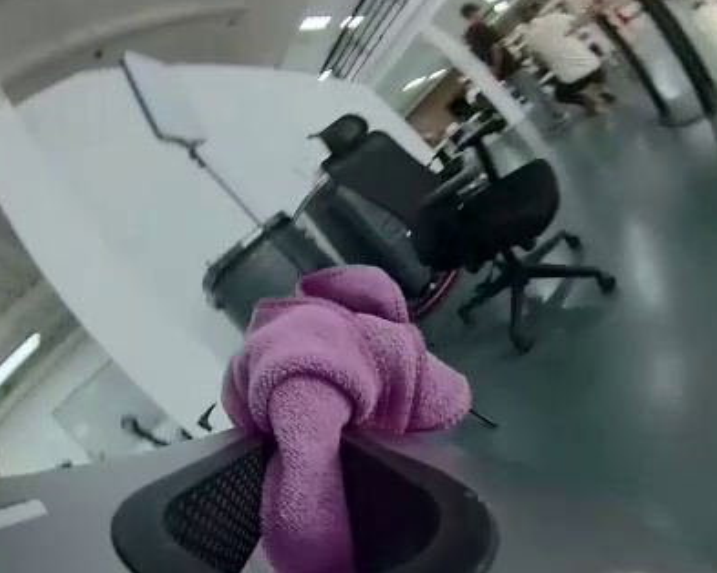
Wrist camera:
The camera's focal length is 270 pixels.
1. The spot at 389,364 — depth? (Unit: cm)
10.8
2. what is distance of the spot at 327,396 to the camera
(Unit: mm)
91
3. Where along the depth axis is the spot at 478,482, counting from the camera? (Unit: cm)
6.4
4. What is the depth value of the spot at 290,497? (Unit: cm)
7.9
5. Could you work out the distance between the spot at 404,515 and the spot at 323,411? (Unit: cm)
4.2
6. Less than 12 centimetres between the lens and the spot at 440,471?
Yep
